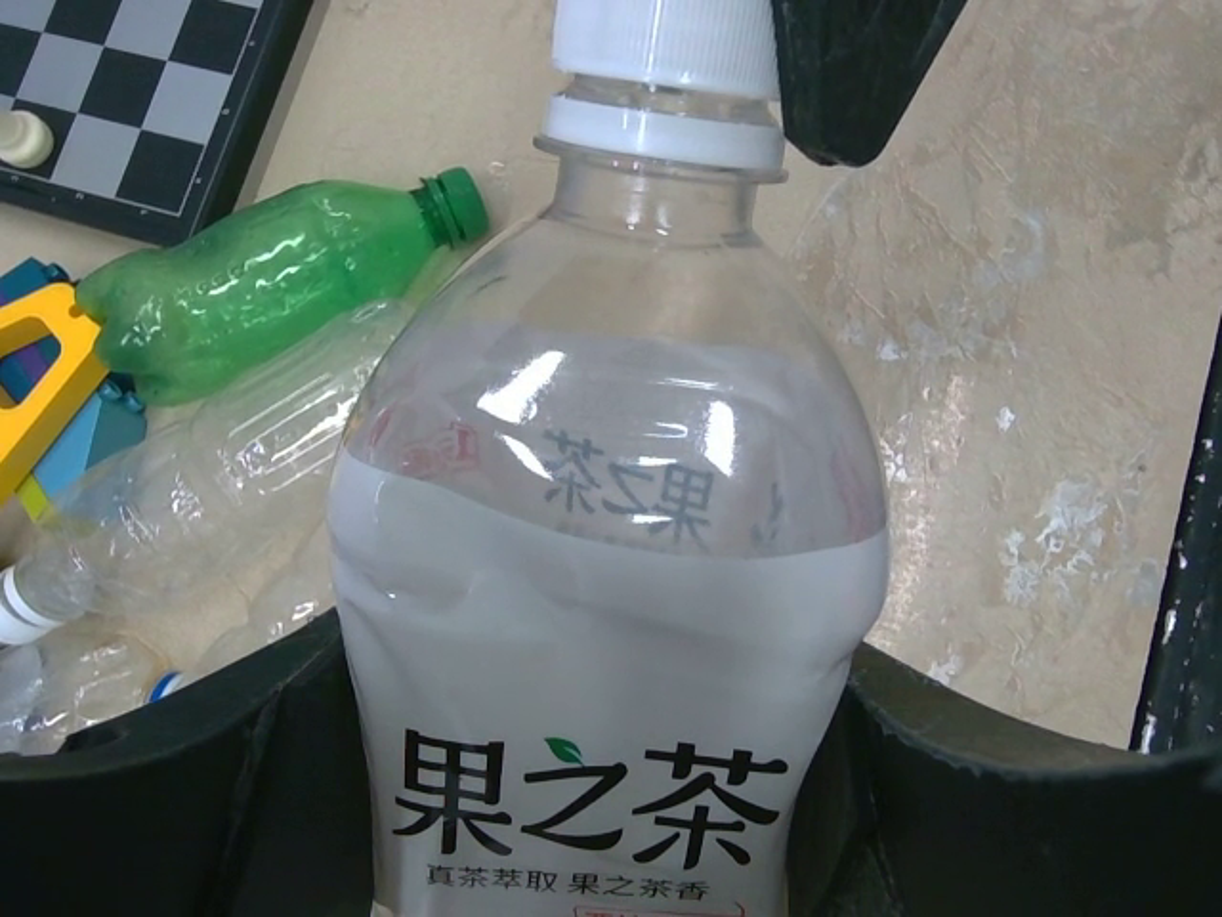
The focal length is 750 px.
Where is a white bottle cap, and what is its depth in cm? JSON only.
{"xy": [23, 625], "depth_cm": 29.6}
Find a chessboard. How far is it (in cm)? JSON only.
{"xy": [149, 90], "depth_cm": 34.6}
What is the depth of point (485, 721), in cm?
8.8
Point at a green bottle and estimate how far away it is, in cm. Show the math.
Pixel: (193, 314)
Edge pixels: (98, 353), (481, 198)
Span in pixels = √((481 − 98)² + (353 − 198)²) = 413 px
Actual span ≈ 16.1 cm
Depth = focal length × actual span / span in pixels = 750 × 16.1 / 413 = 29.2 cm
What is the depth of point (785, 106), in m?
0.085
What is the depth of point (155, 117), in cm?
34.4
